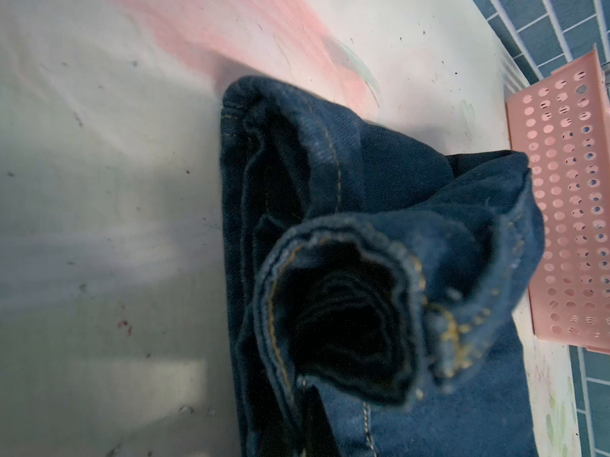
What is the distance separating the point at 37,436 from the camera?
2.43 inches

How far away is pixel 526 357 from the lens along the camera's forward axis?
1.054 feet

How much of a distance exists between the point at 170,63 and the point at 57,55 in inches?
1.27

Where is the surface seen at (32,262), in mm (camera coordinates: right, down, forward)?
(-75, 9, 67)

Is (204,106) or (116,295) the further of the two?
(204,106)

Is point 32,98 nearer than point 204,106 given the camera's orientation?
Yes

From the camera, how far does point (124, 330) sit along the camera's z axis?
0.252 ft

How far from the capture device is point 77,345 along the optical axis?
0.070 meters

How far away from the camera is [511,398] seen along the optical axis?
7.23 inches

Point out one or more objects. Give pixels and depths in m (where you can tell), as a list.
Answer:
- bunched hem (355, 285)
- pink perforated basket (573, 198): 0.323 m

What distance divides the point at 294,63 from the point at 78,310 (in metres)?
0.135

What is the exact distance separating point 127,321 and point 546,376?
53.4 centimetres

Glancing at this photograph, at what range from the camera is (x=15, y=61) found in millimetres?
72

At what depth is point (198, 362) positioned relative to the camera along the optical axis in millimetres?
89

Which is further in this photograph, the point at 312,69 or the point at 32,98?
the point at 312,69

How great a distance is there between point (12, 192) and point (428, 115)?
254 millimetres

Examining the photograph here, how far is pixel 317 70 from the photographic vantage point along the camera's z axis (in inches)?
5.81

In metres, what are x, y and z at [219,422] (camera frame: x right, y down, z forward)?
(-0.032, 0.068, 0.090)
